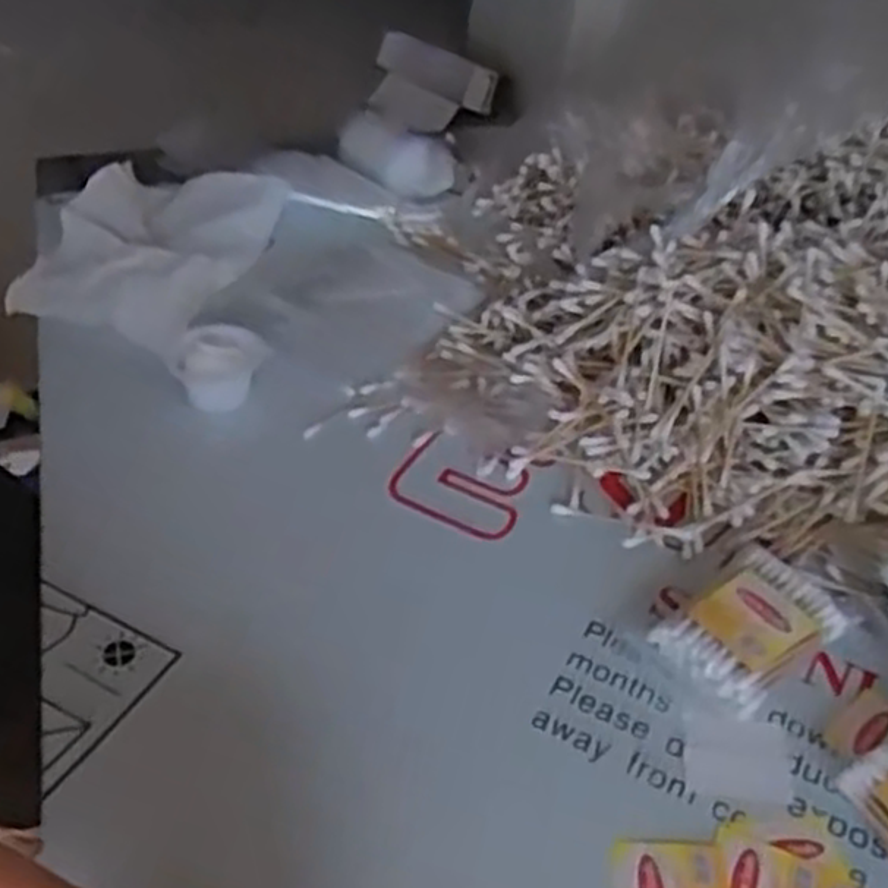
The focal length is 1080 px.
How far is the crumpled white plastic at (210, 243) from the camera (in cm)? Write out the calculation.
Edges: (65, 207), (464, 306)
Physical size ≈ 26.8 cm
Apparent size = √((464 − 65)² + (306 − 207)²) = 411 px
Distance = focal length × physical size ÷ apparent size = 1080 × 26.8 ÷ 411 = 70.4 cm
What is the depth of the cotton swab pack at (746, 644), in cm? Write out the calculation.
Edges: (683, 687), (804, 574)
Physical size ≈ 7.4 cm
Apparent size = √((804 − 683)² + (687 − 574)²) = 166 px
Distance = focal length × physical size ÷ apparent size = 1080 × 7.4 ÷ 166 = 48.1 cm
